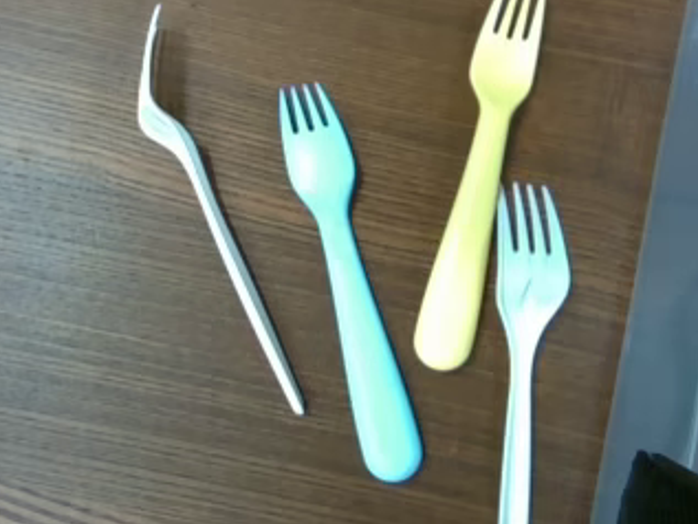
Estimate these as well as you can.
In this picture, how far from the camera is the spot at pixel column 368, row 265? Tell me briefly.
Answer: Roughly 281mm.
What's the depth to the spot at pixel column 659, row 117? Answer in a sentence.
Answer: The camera is 299mm from the spot at pixel column 659, row 117.
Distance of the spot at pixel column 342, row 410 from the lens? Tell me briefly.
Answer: Maybe 273mm.
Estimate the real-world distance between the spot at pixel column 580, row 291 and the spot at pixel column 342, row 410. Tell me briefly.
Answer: About 103mm apart.
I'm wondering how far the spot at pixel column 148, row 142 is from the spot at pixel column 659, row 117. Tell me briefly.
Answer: ~207mm
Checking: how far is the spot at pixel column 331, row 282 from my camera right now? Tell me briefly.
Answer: 279mm from the camera.
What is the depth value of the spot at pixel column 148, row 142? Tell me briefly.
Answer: Estimated at 280mm.
